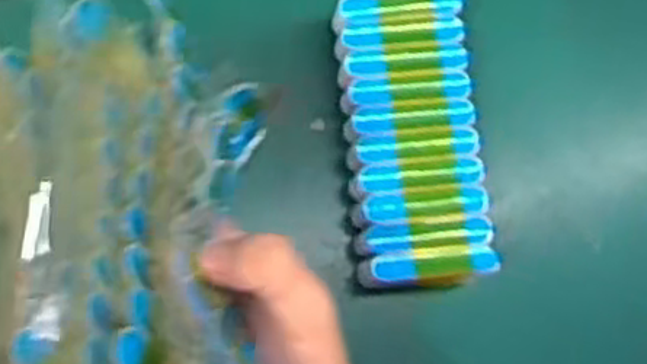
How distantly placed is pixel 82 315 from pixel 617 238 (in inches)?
14.93

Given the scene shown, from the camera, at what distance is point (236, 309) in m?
0.403

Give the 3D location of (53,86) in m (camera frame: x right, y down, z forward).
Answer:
(-0.102, -0.036, 0.375)

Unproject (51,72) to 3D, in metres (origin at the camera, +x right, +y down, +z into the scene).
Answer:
(-0.103, -0.042, 0.376)

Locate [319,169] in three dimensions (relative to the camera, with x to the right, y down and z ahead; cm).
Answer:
(-0.3, -0.7, 57.5)

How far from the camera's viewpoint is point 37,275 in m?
0.333

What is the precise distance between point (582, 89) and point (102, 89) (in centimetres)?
35.4

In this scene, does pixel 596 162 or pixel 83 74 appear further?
pixel 596 162

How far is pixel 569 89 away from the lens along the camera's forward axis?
63.9cm

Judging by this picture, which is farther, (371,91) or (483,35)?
(483,35)

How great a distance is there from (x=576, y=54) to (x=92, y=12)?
348mm

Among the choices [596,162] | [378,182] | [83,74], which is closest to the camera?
[83,74]

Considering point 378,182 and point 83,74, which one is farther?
point 378,182

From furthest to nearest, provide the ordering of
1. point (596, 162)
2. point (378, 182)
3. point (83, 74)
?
point (596, 162), point (378, 182), point (83, 74)

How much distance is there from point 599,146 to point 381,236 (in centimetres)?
17.3

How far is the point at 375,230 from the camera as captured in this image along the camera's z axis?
0.534 meters

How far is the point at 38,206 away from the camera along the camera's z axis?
0.334 metres

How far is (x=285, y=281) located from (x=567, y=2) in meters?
0.339

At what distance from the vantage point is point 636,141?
2.081ft

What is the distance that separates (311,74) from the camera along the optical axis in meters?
0.576

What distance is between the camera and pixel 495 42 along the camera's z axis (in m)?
0.642

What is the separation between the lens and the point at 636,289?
61.4cm

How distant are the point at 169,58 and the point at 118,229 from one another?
0.212 ft
